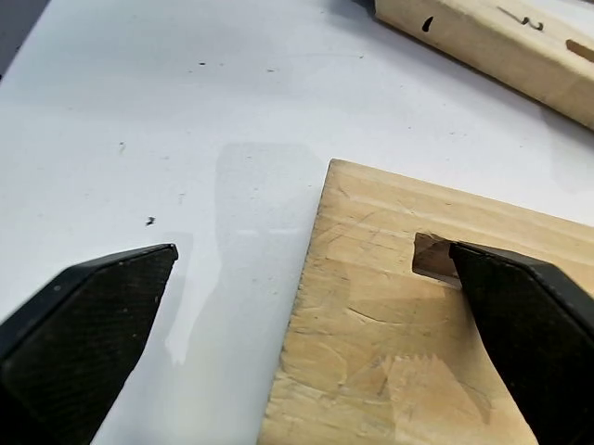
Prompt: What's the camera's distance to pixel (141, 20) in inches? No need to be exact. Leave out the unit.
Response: 6

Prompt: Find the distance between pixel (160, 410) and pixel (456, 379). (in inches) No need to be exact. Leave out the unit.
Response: 4

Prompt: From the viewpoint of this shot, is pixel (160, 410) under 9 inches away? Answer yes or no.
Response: yes

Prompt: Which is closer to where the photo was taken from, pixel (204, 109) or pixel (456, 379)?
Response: pixel (456, 379)

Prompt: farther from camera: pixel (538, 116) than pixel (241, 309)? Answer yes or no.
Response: yes

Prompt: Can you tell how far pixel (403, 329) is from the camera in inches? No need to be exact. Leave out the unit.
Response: 3

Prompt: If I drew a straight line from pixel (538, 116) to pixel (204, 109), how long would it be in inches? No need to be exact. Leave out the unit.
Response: 6

